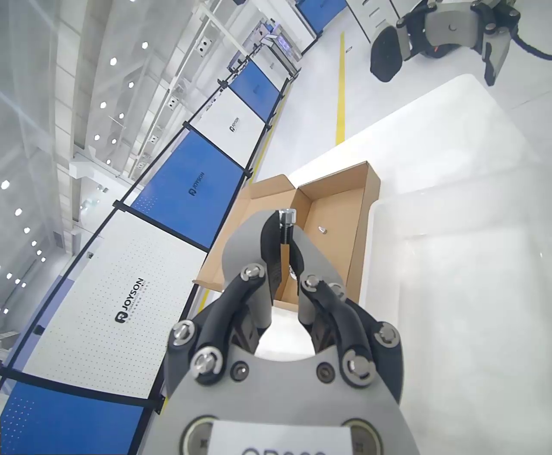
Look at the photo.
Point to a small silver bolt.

[286, 216]

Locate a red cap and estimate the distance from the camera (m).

No red cap in view, so I can't say.

